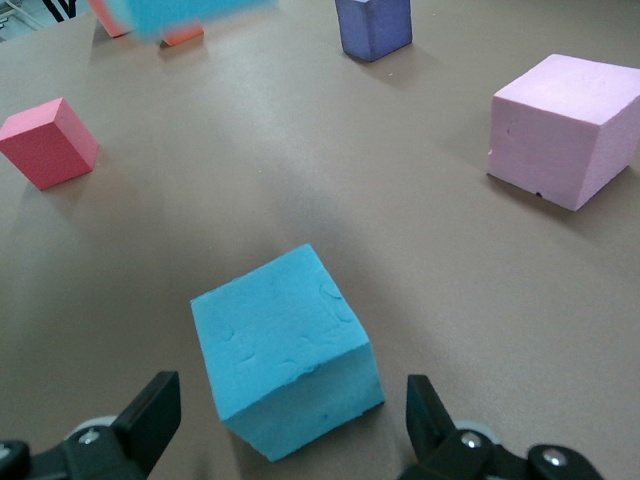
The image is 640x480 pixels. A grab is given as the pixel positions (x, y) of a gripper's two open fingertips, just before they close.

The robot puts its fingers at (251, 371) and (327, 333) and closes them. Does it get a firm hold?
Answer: No

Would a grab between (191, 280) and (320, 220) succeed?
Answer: No

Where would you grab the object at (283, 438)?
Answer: [[207, 396], [368, 311]]

